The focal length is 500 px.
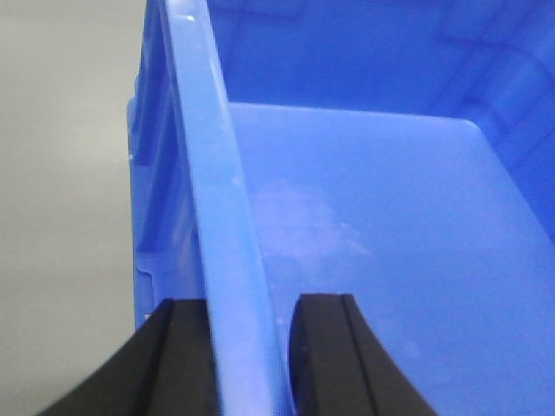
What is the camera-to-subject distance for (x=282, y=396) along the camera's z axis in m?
0.100

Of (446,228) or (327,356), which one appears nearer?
(327,356)

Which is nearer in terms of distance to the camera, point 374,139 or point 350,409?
point 350,409

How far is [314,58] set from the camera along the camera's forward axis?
0.365 m

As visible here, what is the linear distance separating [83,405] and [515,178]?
0.430 m

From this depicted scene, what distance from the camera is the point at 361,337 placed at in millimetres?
101

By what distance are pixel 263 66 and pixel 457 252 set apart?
0.198 meters

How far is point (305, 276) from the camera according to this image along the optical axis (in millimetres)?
324

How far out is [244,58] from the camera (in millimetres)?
347

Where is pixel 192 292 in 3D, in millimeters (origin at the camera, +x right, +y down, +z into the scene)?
(-26, 26, 153)

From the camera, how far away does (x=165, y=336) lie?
3.89 inches

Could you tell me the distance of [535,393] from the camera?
1.089ft

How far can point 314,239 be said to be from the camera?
345 millimetres

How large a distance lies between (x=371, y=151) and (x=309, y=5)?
132mm

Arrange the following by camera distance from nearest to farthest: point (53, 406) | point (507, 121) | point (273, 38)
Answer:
point (53, 406) < point (273, 38) < point (507, 121)

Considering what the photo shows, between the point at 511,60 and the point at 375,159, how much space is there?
0.134 m

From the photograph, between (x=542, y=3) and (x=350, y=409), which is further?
(x=542, y=3)

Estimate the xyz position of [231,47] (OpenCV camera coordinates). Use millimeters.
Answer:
(-31, -110, 336)

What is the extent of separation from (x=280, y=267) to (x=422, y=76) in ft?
0.673

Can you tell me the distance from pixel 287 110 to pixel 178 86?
0.910 feet

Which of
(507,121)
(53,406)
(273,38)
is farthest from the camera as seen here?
(507,121)

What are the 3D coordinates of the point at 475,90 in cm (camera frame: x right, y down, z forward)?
(16.8, -10.0, 43.3)

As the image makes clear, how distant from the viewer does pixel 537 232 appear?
0.414 metres
